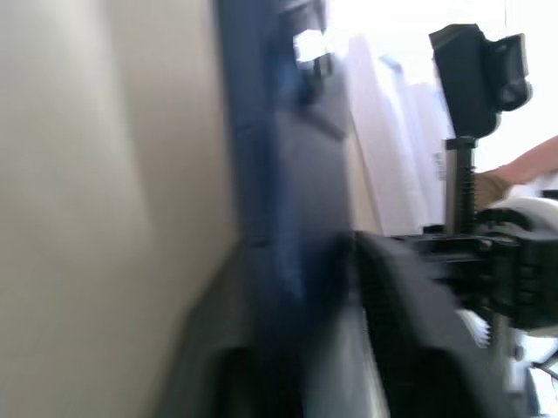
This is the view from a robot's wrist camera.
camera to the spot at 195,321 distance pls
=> It's roughly 6 cm from the lens.
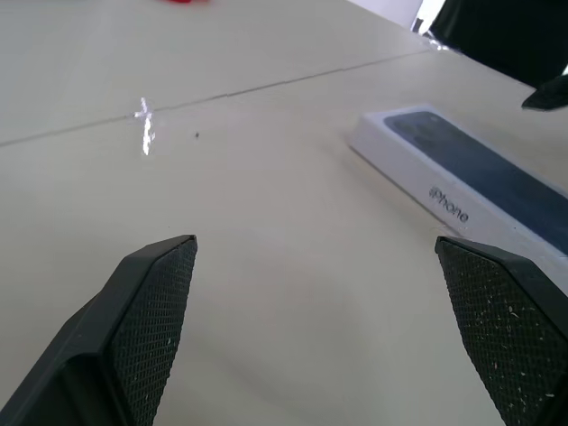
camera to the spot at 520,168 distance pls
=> It's roughly 27 cm from the lens.
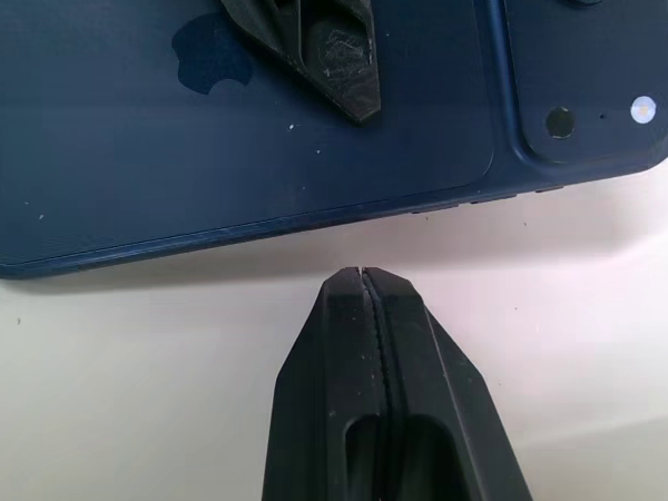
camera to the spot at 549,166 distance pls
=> It's roughly 10 cm from the lens.
